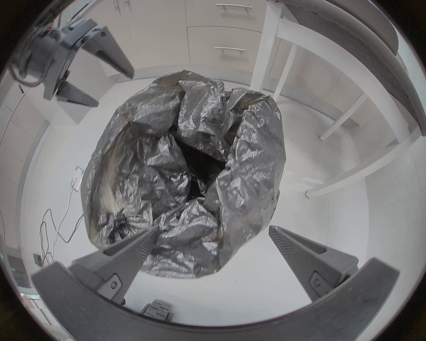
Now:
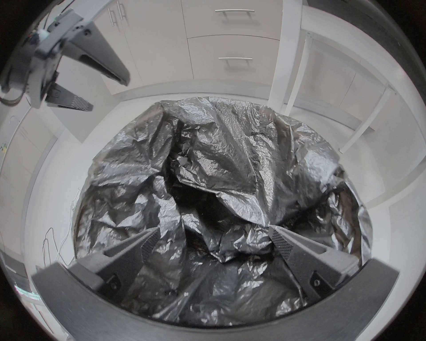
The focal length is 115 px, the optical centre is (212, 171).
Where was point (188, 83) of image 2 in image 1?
[184, 68]
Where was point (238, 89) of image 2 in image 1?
[231, 76]
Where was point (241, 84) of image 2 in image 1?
[234, 71]
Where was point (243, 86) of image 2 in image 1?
[235, 73]
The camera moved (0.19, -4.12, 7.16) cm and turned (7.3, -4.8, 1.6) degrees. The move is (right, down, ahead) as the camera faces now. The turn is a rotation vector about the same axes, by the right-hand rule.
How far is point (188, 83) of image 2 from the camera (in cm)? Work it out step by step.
Match in image 1: (184, 68)
Lens distortion: too large to triangulate
Estimated depth ≈ 58.7 cm
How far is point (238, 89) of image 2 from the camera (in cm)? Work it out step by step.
Match in image 1: (231, 76)
Lens distortion: too large to triangulate
Estimated depth ≈ 57.2 cm
